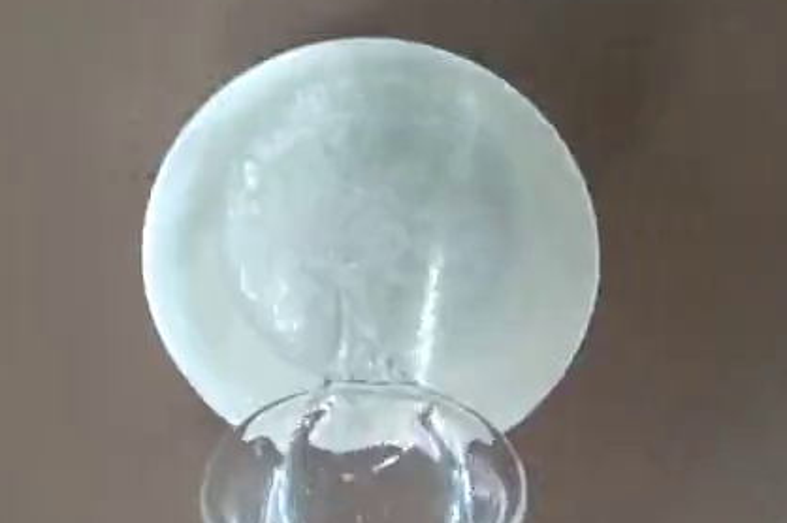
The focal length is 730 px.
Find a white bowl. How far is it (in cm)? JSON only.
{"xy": [369, 211], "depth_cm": 20.8}
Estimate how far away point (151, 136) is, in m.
0.218
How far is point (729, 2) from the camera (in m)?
0.206
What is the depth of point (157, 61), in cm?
20.9
